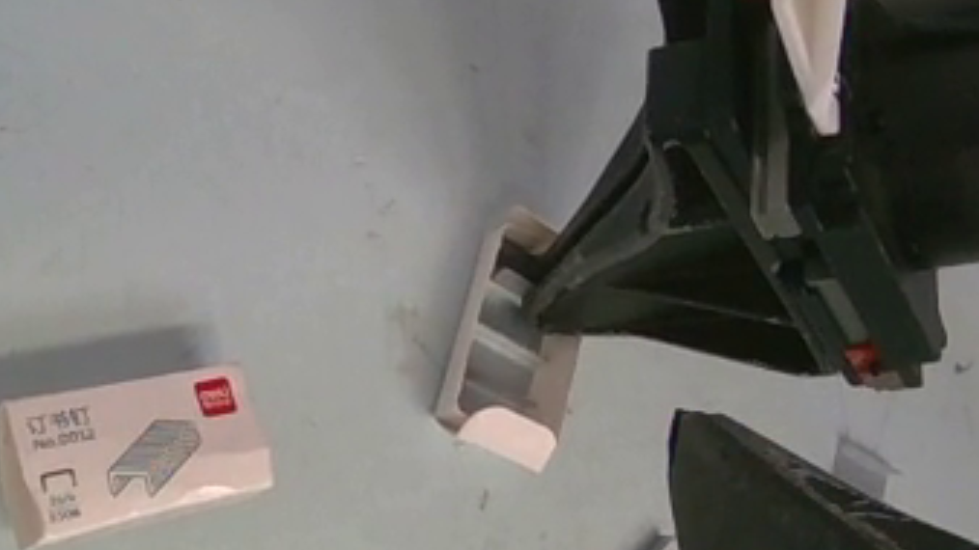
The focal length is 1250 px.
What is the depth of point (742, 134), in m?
0.22
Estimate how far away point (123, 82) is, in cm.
29.4
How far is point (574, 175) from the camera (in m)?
0.36
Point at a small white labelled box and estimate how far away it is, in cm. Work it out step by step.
Pixel: (146, 450)
Edge pixels: (3, 478), (257, 418)
Span in the image = √((257 - 3)² + (478 - 418)²) = 261 px
Physical span ≈ 5.6 cm
Depth = focal length · physical span / span in the image = 1250 · 5.6 / 261 = 26.8 cm
